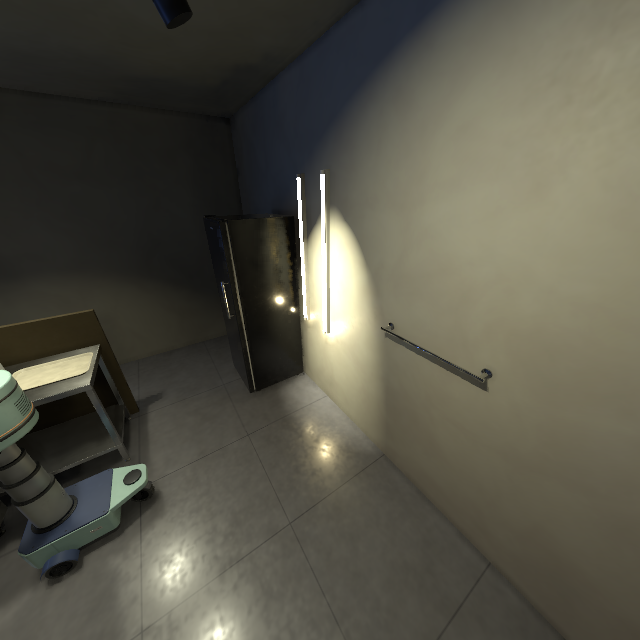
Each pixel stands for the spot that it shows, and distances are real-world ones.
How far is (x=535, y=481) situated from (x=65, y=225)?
4072mm

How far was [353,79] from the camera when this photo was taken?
134.1 centimetres

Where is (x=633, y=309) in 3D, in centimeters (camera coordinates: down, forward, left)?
(-3.1, 73.6, -92.2)

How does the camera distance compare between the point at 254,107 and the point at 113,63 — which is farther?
the point at 254,107

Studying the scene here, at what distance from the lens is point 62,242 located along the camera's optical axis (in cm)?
250.7

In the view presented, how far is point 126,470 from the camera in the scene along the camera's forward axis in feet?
5.528

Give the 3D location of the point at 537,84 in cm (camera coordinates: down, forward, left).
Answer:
(-73.5, 78.1, -67.9)

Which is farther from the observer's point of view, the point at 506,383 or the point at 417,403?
the point at 417,403

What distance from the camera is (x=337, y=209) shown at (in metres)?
1.722

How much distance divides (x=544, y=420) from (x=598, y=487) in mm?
255

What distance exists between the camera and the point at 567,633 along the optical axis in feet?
3.764

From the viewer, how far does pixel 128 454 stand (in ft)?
6.533

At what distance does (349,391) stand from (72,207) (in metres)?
3.216

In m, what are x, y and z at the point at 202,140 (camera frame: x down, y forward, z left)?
(-2.029, 2.827, 1.328)

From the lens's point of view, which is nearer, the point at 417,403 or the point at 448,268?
the point at 448,268

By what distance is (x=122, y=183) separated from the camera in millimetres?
2593

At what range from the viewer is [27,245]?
7.828ft

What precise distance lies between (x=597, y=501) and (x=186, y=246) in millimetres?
3813

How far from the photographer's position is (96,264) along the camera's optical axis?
2.709 m

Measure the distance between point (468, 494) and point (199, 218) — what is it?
3633 mm

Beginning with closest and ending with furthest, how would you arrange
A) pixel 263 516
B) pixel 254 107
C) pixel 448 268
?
pixel 448 268 → pixel 263 516 → pixel 254 107

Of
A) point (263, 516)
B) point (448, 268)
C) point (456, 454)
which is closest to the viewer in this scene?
point (448, 268)

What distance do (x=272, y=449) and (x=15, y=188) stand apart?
127.03 inches
